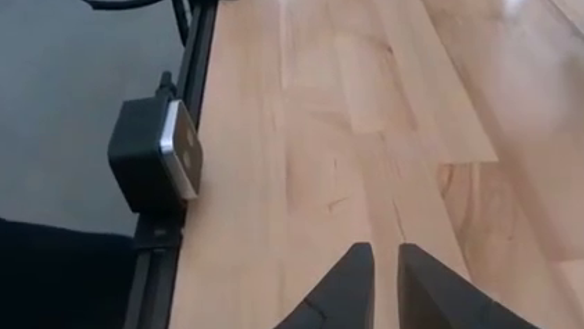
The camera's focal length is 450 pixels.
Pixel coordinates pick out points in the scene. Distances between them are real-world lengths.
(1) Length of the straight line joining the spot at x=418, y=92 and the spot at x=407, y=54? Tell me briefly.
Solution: Straight line: 5.2 cm.
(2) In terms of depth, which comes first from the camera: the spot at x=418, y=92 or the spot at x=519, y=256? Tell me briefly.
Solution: The spot at x=519, y=256 is nearer the lens.
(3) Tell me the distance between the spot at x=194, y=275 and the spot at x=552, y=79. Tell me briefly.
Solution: Looks like 30.6 cm.
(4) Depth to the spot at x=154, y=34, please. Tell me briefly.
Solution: Maybe 193.2 cm.
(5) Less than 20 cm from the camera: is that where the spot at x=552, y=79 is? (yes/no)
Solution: no
